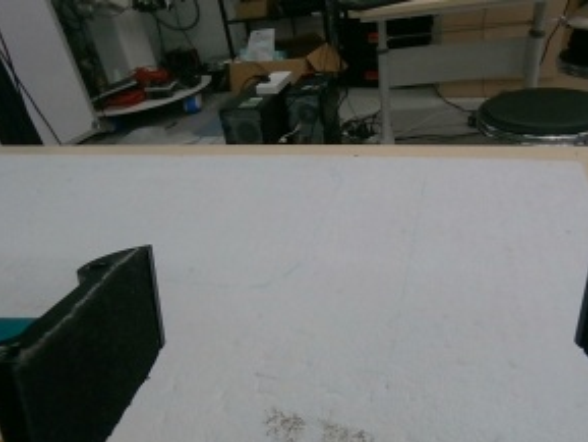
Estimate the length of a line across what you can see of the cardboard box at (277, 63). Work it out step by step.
Real span ≈ 65.6 cm
Edges: (231, 74), (335, 50)
Span in pixels = sqrt((335 - 231)^2 + (74 - 50)^2) = 107 px
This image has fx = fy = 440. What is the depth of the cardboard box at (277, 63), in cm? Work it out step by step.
Depth = focal length * real span / span in pixels = 440 * 65.6 / 107 = 269.8 cm
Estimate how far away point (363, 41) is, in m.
2.749
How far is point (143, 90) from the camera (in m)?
2.861
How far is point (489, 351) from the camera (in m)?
0.223
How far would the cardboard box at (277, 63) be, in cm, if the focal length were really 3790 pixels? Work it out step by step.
Depth = focal length * real span / span in pixels = 3790 * 65.6 / 107 = 2323.6 cm
